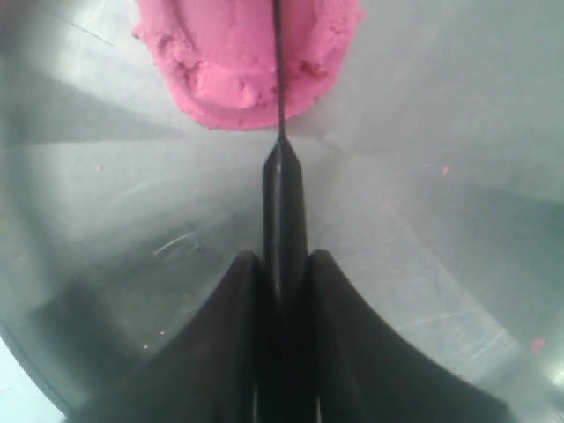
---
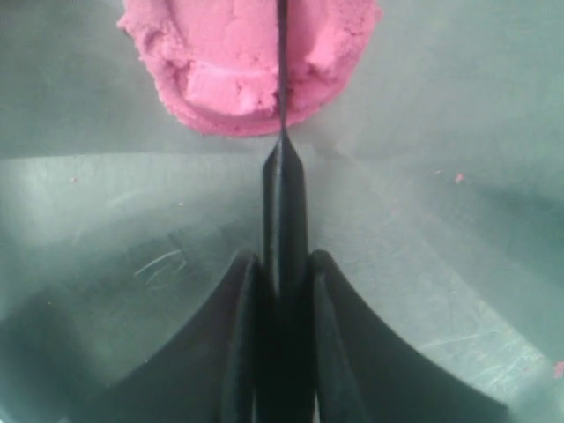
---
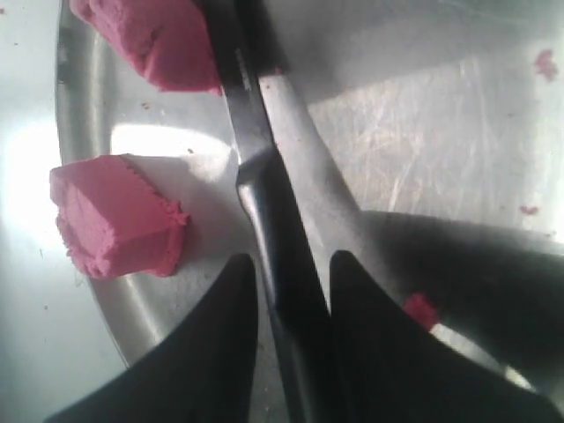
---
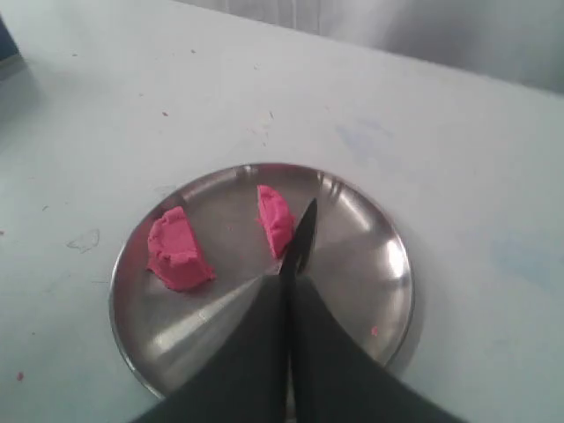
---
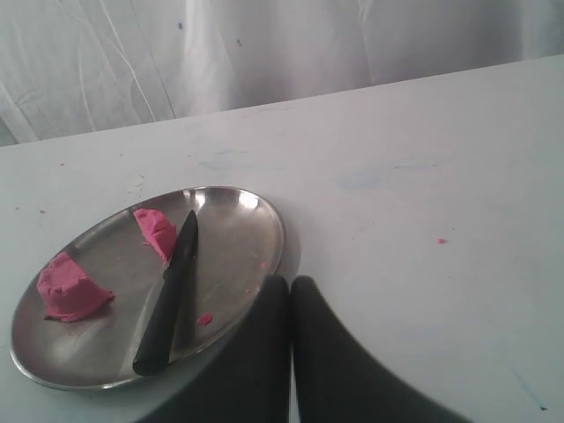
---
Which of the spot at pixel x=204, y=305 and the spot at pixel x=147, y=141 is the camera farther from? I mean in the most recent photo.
the spot at pixel x=147, y=141
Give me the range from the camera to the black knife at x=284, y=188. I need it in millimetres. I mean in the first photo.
111 millimetres
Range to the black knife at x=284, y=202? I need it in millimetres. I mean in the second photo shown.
108 millimetres
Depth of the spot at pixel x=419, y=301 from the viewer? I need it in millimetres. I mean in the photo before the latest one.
371 millimetres
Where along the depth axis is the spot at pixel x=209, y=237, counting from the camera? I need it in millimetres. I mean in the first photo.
152 millimetres
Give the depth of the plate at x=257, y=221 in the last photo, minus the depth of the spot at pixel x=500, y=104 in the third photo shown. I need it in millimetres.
325 millimetres
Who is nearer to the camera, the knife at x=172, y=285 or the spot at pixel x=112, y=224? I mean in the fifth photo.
the knife at x=172, y=285
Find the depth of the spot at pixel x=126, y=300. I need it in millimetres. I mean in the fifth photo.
379 millimetres
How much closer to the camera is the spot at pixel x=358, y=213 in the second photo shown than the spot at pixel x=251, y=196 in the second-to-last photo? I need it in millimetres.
308 millimetres
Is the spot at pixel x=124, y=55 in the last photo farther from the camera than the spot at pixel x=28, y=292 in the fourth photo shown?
yes
